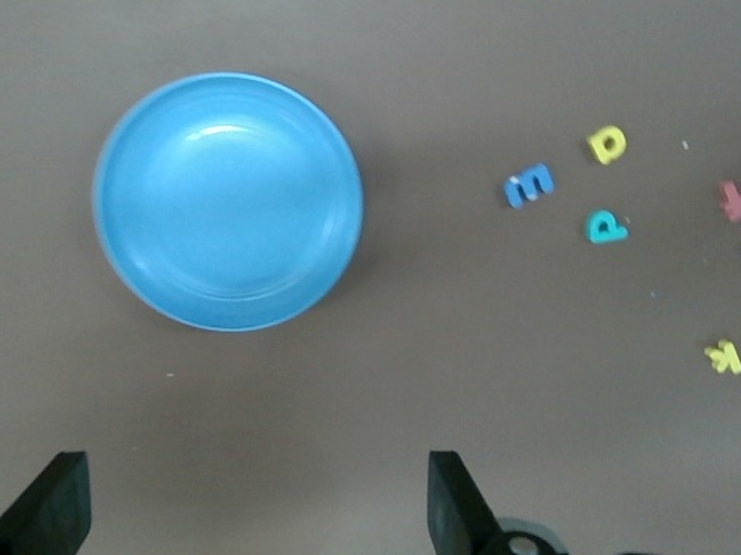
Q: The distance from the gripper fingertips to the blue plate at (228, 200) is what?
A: About 30.2 centimeters.
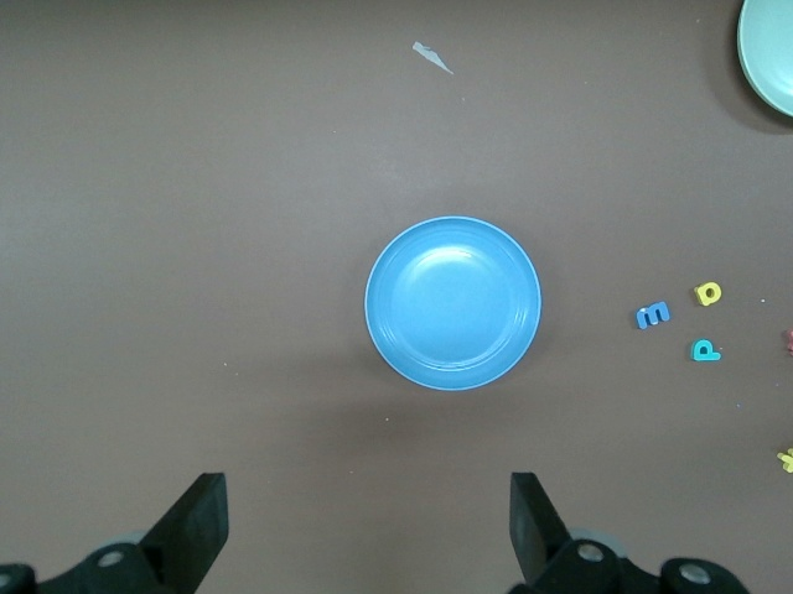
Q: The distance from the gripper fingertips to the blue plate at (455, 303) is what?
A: About 40.4 centimeters.
